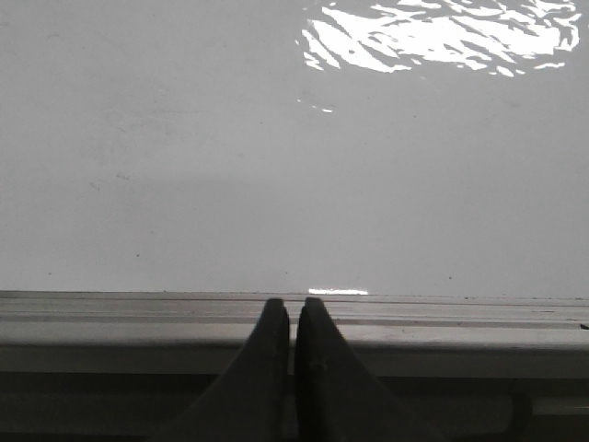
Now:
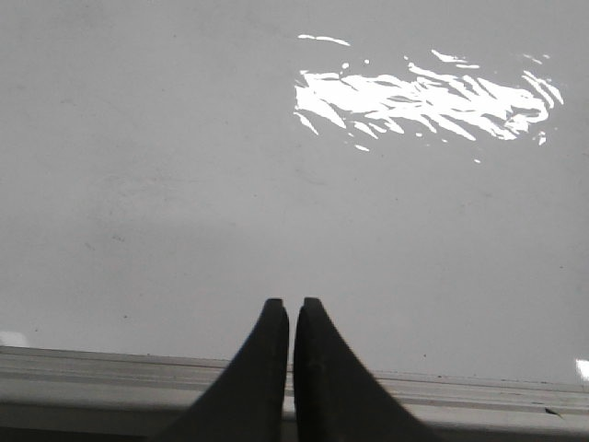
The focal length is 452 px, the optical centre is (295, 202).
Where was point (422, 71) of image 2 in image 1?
out of view
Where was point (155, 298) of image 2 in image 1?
[167, 235]
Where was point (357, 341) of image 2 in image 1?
[378, 267]
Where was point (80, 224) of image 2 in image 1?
[82, 164]
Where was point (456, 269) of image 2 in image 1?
[482, 186]
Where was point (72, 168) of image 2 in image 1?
[67, 106]
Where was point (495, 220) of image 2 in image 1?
[523, 132]
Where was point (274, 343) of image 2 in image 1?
on the gripper
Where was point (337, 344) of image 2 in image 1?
on the gripper
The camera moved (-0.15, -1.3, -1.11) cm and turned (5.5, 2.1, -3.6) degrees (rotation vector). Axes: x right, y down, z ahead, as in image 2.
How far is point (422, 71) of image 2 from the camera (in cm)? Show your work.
In image 1: out of view, so can't triangulate
Estimated depth: about 22.3 cm
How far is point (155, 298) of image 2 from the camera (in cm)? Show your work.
In image 1: (167, 235)
Lens distortion: small
Without the rotation = (167, 235) rotated by (-5.5, -2.1, 3.6) degrees = (144, 271)
Shift in y = 271 - 298 = -27 px
Pixels from centre = 271 - 202 = 69 px
Depth = (focal length * move down - pixels from centre * move ahead) / shift = (452 * (-1.3) - 69 * (-1.11)) / (-27) = (-587.6 - (-76.59)) / (-27) = -511.01 / (-27) = 18.9 cm
